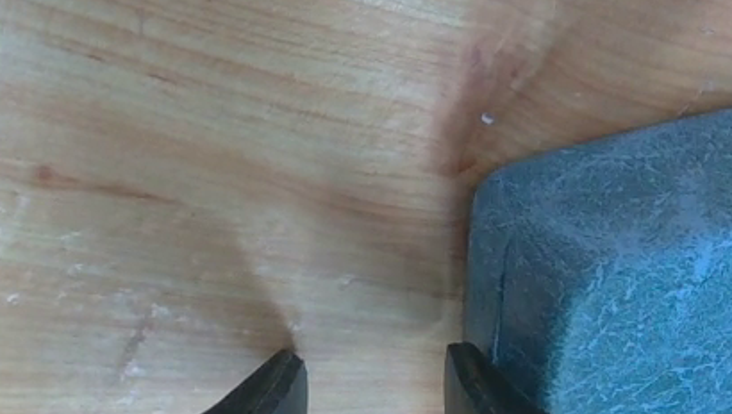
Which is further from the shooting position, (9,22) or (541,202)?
(541,202)

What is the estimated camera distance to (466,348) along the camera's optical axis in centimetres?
13.2

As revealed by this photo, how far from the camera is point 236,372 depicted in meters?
0.147

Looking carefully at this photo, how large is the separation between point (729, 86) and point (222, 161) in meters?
0.094

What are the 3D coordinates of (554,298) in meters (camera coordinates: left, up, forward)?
(-0.028, -0.014, 0.114)

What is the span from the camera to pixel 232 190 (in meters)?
0.123

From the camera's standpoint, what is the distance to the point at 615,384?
12.6 cm

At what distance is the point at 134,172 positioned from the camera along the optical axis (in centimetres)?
11.6

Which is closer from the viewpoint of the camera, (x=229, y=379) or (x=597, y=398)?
(x=597, y=398)

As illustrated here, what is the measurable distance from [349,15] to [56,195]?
51 millimetres

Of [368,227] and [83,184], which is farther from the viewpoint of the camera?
[368,227]

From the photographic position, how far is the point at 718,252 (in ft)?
0.378

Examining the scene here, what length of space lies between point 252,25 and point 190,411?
0.257ft

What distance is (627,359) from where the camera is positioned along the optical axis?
123 mm

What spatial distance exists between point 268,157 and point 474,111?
1.37 inches

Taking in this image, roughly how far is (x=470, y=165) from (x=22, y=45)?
0.239 feet

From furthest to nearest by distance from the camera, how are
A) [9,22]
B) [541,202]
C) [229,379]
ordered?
[229,379] > [541,202] > [9,22]

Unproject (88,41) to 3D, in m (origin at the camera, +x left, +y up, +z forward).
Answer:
(0.037, 0.022, 0.104)

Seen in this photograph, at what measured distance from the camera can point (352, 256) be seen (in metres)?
0.139

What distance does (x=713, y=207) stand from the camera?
119mm

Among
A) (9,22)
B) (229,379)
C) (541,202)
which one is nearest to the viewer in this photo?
(9,22)

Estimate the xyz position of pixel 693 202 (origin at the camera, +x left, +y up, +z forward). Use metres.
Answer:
(-0.052, 0.001, 0.121)
